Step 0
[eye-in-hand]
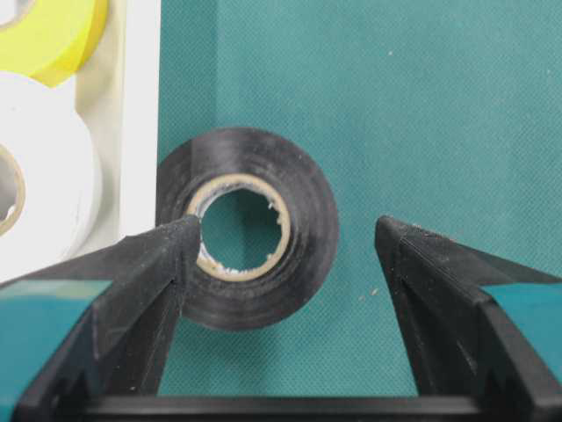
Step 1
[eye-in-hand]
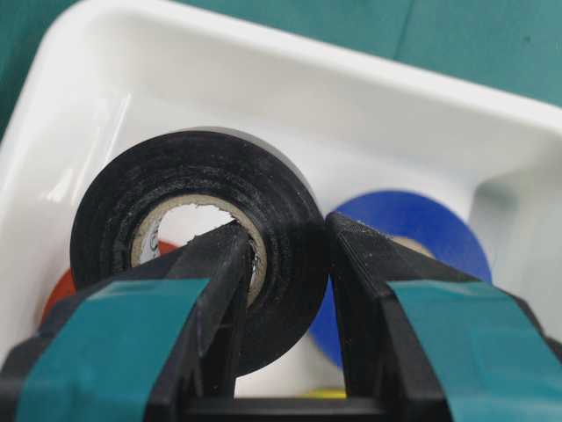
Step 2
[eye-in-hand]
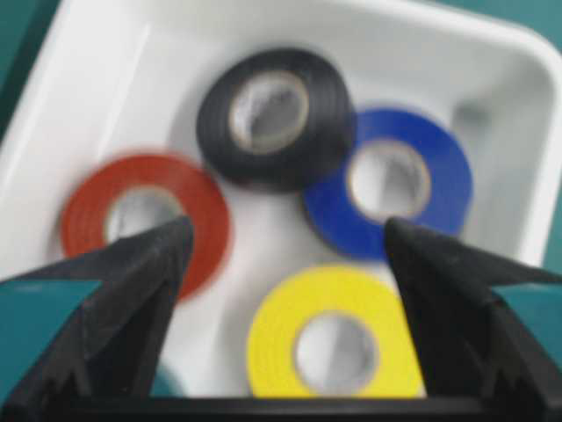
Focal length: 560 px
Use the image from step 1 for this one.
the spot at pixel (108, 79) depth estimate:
231 millimeters
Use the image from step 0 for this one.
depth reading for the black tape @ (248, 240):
207 millimeters
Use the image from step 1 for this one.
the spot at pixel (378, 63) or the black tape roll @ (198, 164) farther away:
the spot at pixel (378, 63)
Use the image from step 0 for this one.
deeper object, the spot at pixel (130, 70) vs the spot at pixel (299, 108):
the spot at pixel (299, 108)
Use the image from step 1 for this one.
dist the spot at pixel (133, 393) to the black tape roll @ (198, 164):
88 millimeters
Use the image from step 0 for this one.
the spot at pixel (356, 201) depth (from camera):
208 millimeters
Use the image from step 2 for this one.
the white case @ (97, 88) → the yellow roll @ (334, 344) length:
157 millimeters
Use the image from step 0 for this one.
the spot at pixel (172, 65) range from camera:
215 millimeters
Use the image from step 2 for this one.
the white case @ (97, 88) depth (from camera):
259 millimeters
